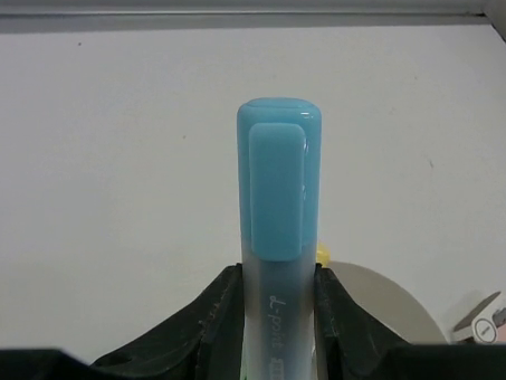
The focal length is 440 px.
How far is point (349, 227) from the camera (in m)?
0.40
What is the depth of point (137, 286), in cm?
31.4
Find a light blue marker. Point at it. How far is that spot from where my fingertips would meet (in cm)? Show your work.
Where the fingertips would meet: pixel (279, 279), depth: about 14.9 cm
Light blue marker: pixel (278, 129), depth: about 11.3 cm
Ahead = object depth - fingertip depth = 11.3 - 14.9 = -3.6 cm
Right of the fingertips: about 0.1 cm
Down from the fingertips: about -4.3 cm
Distance = sqrt(ahead^2 + right^2 + down^2) = sqrt((-3.6)^2 + 0.1^2 + (-4.3)^2) = 5.6 cm
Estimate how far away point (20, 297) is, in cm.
28.6
